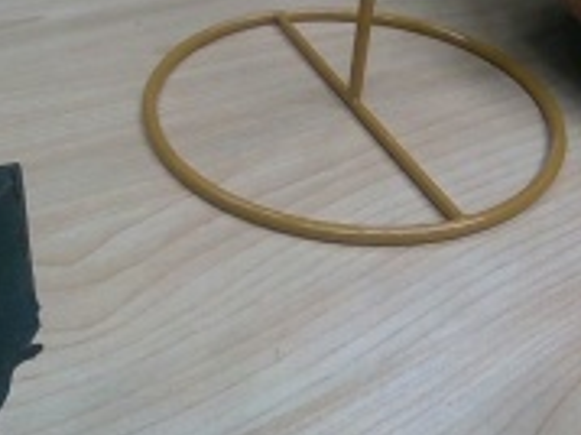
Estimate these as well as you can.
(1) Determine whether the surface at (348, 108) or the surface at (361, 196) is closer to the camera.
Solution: The closer one is the surface at (361, 196).
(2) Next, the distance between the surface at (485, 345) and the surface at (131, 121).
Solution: Approximately 6 in.
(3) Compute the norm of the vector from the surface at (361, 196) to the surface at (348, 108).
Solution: Best guess: 2 in.
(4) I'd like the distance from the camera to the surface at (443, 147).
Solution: Looks like 10 in.
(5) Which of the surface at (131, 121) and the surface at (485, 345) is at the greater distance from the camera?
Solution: The farther one is the surface at (131, 121).
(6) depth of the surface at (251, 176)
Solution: The surface at (251, 176) sits about 9 in away.
